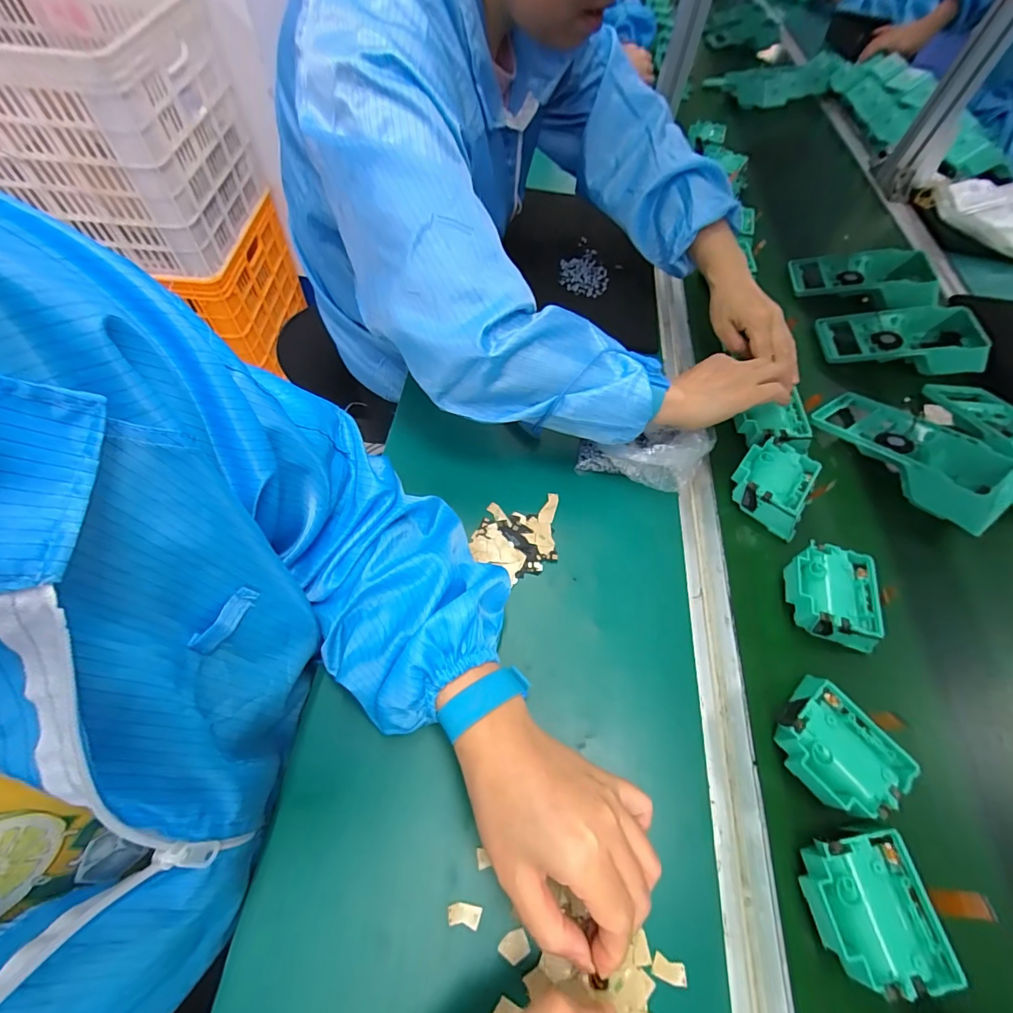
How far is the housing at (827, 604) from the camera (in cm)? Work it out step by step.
Edges: (835, 545), (835, 643)
Actual size: about 8.5 cm
Apparent size = 643 - 545 = 98 px
Focal length: about 450 px
Depth = focal length * actual size / apparent size = 450 * 8.5 / 98 = 39.0 cm
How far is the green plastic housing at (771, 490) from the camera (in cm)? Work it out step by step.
Edges: (795, 448), (754, 520)
Actual size: about 8.2 cm
Apparent size = sqrt((795 - 754)^2 + (520 - 448)^2) = 83 px
Depth = focal length * actual size / apparent size = 450 * 8.2 / 83 = 44.5 cm
